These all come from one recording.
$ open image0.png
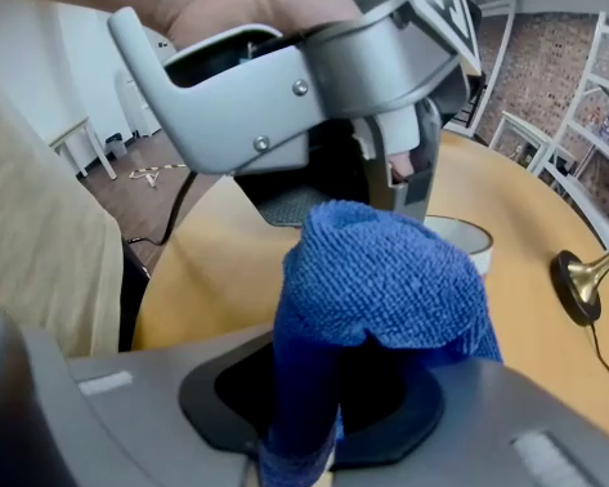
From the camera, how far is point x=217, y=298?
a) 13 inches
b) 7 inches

b) 7 inches

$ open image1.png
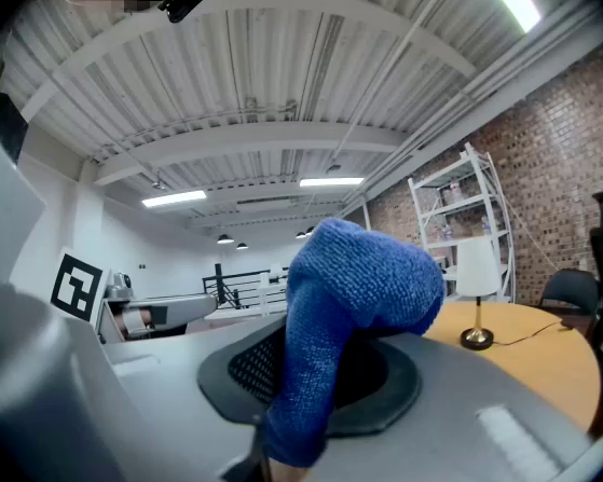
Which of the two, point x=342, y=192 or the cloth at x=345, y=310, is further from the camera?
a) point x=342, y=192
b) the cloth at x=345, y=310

a) point x=342, y=192

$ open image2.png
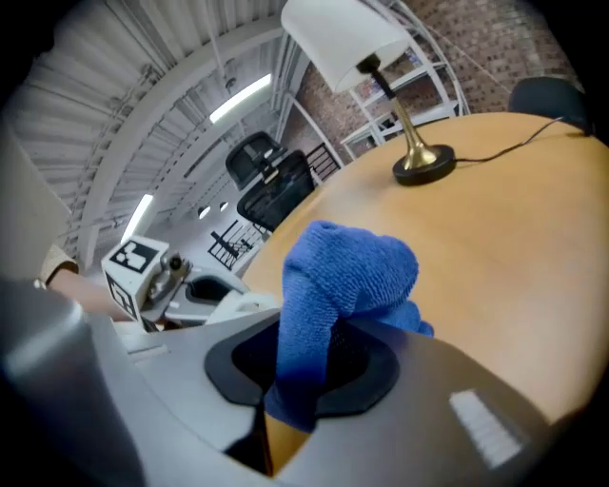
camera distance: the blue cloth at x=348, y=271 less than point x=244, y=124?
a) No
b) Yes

b) Yes

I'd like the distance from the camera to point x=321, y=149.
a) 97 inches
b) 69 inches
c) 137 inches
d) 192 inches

c) 137 inches

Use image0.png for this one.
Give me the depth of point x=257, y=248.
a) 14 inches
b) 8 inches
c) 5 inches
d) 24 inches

b) 8 inches

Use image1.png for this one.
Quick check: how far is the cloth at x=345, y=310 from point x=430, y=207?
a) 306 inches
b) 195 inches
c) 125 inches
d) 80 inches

c) 125 inches

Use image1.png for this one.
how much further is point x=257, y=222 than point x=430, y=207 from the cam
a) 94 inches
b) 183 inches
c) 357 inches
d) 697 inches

a) 94 inches

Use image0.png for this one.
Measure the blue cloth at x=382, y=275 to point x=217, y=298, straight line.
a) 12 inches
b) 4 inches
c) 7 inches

c) 7 inches

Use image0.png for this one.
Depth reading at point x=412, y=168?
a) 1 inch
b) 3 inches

b) 3 inches

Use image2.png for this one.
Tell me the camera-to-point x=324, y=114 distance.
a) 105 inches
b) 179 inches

a) 105 inches

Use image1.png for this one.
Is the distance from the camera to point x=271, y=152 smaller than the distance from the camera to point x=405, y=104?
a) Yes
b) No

b) No

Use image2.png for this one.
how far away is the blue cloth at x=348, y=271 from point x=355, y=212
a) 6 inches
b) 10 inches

b) 10 inches

